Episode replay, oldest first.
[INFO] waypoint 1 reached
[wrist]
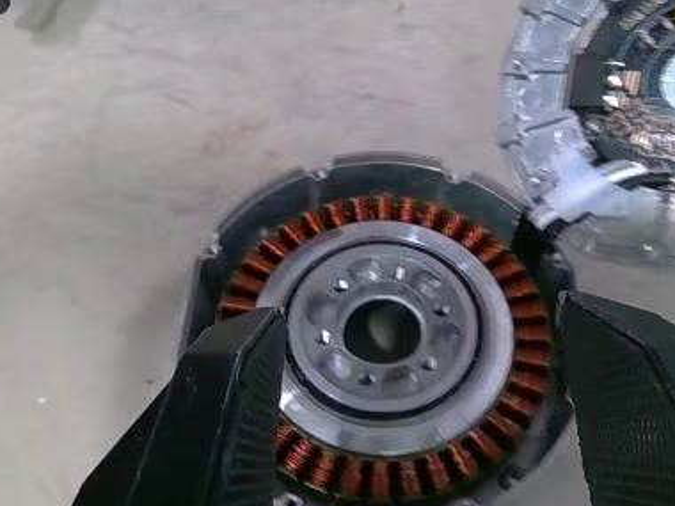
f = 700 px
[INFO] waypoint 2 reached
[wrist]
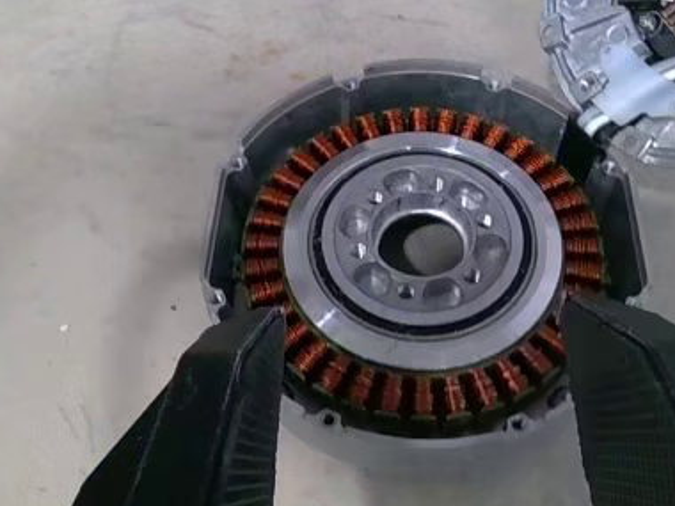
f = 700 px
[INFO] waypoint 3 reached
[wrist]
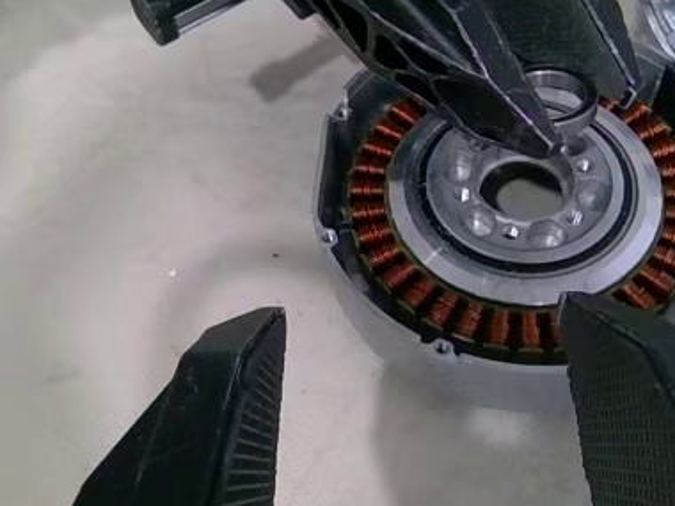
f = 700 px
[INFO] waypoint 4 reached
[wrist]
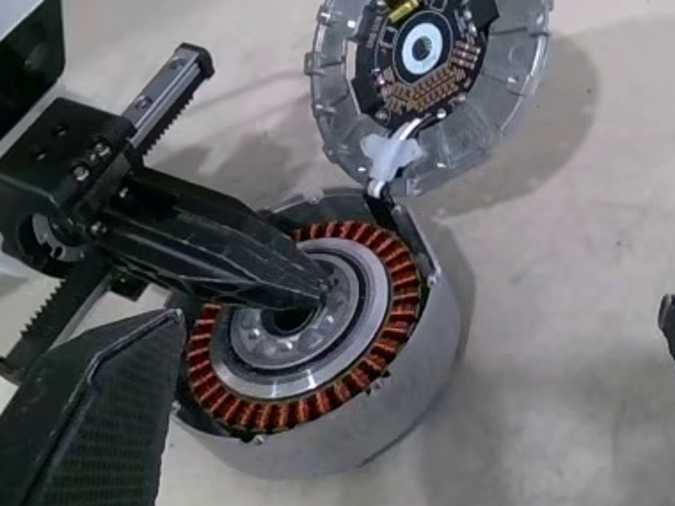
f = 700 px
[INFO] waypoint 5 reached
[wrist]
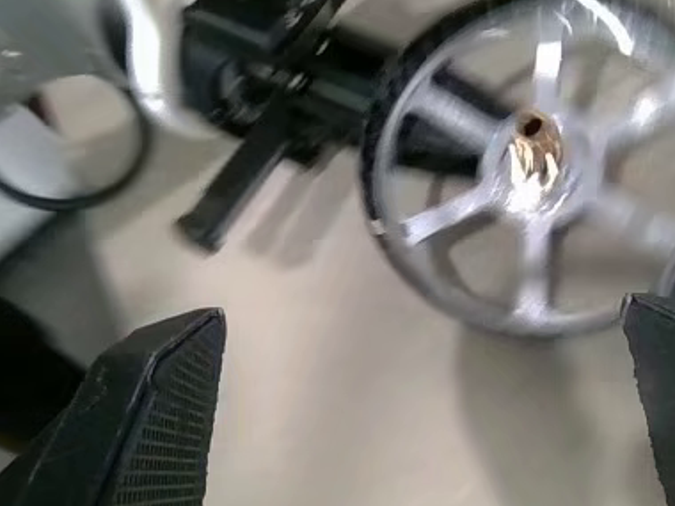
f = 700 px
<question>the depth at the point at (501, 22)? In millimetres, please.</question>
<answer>212 mm</answer>
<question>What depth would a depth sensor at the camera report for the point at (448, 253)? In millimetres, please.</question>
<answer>207 mm</answer>
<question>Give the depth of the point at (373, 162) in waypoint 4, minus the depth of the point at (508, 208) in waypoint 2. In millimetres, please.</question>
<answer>72 mm</answer>
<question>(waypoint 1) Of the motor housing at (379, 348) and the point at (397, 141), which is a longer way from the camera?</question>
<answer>the point at (397, 141)</answer>
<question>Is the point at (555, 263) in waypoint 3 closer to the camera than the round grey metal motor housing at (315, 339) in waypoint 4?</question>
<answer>yes</answer>
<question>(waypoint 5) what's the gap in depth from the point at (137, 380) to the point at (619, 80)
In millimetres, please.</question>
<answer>133 mm</answer>
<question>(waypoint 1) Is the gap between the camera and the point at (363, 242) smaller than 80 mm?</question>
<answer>no</answer>
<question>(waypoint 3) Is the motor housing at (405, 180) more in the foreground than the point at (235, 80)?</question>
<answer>yes</answer>
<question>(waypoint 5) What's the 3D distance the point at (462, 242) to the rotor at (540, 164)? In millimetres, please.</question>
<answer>32 mm</answer>
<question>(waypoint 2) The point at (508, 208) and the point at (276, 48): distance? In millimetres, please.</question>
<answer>102 mm</answer>
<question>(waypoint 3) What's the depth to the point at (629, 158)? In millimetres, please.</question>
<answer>155 mm</answer>
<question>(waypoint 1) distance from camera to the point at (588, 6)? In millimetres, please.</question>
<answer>170 mm</answer>
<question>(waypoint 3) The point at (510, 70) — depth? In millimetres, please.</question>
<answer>126 mm</answer>
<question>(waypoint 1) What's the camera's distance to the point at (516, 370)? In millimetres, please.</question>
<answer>159 mm</answer>
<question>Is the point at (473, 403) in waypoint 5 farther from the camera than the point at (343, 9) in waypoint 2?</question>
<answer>no</answer>
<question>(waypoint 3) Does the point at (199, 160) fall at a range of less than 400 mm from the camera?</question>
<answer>yes</answer>
